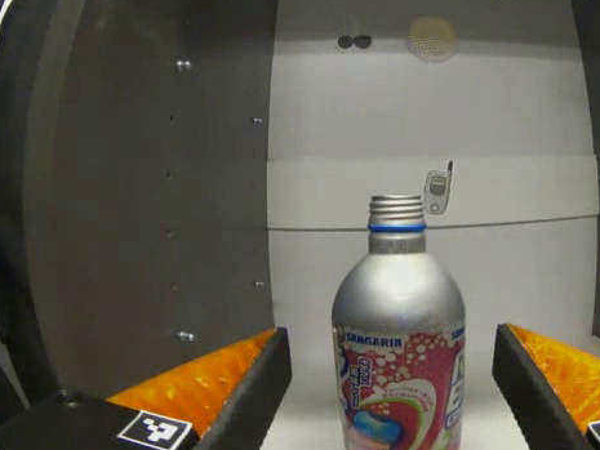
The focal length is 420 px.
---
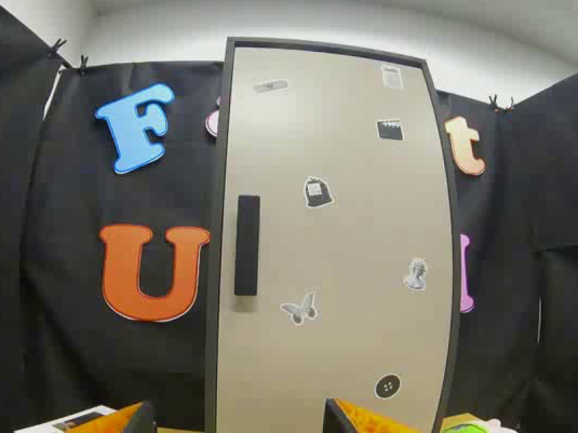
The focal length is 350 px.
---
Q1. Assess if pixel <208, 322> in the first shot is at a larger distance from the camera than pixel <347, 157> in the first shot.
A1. Nope

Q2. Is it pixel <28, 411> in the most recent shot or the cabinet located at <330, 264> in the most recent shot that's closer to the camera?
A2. cabinet located at <330, 264> in the most recent shot

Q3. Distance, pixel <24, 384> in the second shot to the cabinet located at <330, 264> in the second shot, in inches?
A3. 36.6

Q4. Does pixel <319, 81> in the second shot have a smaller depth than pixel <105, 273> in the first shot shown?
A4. Nope

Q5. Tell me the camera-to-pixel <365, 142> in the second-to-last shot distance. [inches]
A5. 14.8

